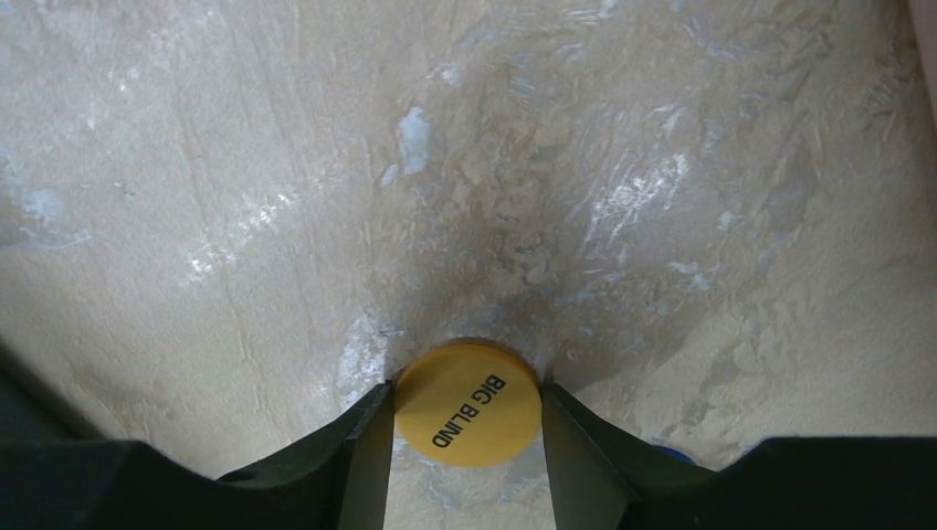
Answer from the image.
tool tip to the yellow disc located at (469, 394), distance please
0.1 in, roughly.
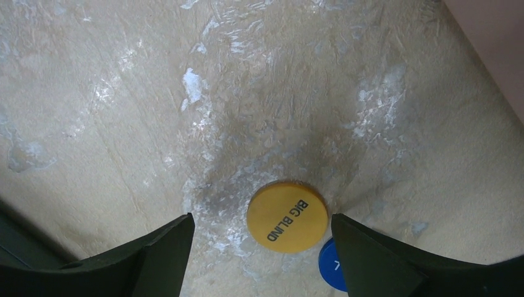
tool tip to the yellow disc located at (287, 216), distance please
0.7 in, roughly.
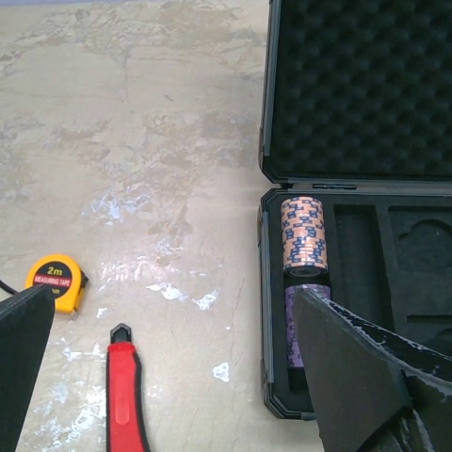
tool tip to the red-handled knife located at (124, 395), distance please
10.1 in, roughly.
